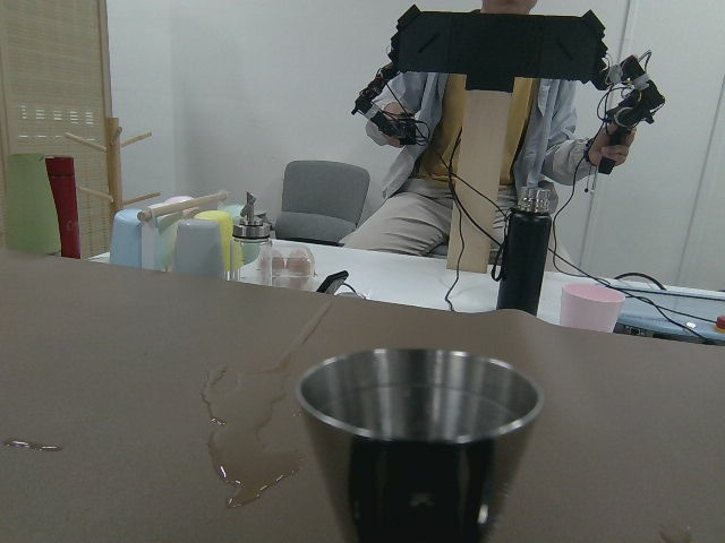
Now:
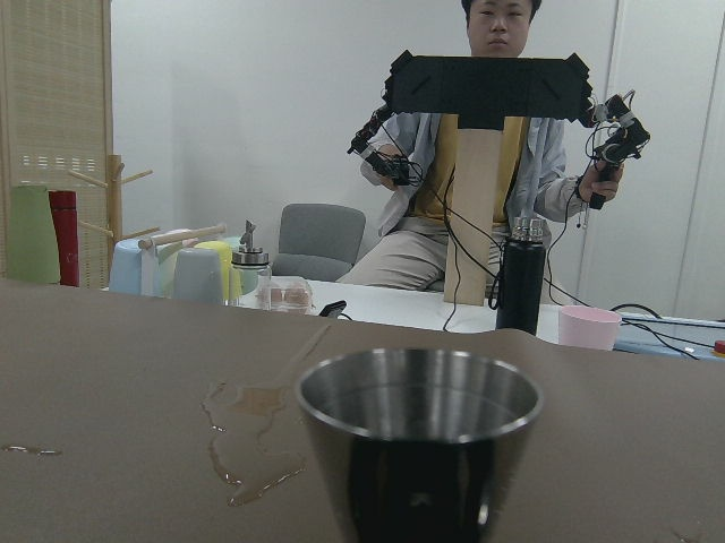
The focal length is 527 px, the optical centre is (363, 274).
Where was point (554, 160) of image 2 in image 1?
[564, 120]
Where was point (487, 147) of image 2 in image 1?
[495, 110]
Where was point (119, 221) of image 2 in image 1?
[119, 185]
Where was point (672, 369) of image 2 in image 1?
[673, 354]
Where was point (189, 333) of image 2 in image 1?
[190, 312]
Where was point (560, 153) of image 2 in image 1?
[570, 113]
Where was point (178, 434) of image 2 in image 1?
[178, 428]
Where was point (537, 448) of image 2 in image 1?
[534, 444]
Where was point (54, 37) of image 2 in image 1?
out of view
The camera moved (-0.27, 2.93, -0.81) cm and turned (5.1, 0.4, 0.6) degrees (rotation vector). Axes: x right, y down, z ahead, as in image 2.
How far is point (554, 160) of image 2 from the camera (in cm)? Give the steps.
In image 1: (564, 120)
Lens distortion: small
Without the rotation = (564, 120) rotated by (-5.1, -0.4, -0.6) degrees = (554, 168)
Shift in y = 168 - 160 = 8 px, too small to triangulate
Estimated depth ≈ 159.9 cm
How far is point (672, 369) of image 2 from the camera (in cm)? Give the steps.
In image 1: (673, 354)
Lens distortion: small
Without the rotation = (673, 354) rotated by (-5.1, -0.4, -0.6) degrees = (674, 399)
Shift in y = 399 - 369 = 30 px
Pixels from centre = 399 - 274 = 125 px
Depth = (focal length * move down - pixels from centre * move ahead) / shift = (527 * 2.93 - 125 * (-0.81)) / 30 = (1544.11 - (-101.25)) / 30 = 1645.36 / 30 = 54.8 cm
